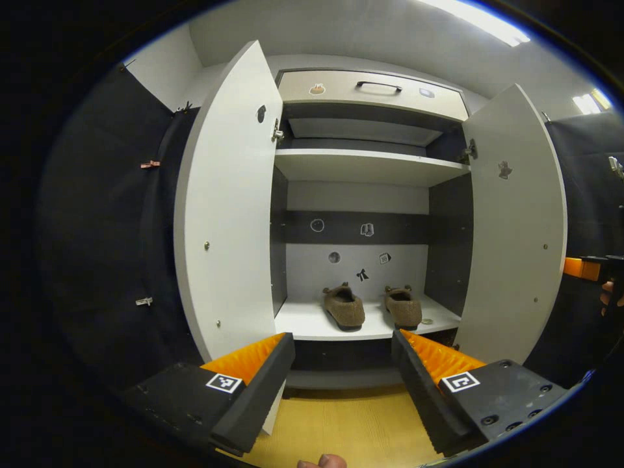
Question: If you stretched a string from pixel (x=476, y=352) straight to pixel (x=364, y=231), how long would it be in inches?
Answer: 21.1

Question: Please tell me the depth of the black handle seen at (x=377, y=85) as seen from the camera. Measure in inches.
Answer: 14.8

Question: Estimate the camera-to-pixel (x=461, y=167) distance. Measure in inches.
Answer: 15.1

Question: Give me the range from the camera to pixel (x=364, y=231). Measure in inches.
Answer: 26.6

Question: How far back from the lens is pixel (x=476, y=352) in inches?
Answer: 10.9

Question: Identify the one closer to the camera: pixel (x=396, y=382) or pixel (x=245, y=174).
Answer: pixel (x=245, y=174)

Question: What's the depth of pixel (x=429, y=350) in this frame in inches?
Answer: 3.7

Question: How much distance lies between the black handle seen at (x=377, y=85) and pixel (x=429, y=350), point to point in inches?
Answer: 23.1

